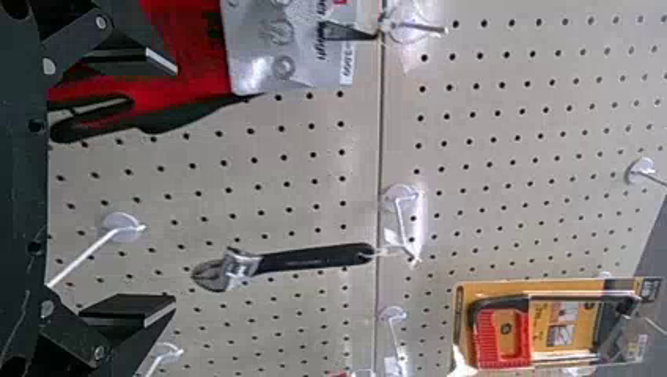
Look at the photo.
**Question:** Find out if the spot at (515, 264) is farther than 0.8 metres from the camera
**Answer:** Nope

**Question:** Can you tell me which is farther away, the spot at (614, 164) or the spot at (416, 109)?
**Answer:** The spot at (614, 164)

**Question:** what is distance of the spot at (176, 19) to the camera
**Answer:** 0.195 metres

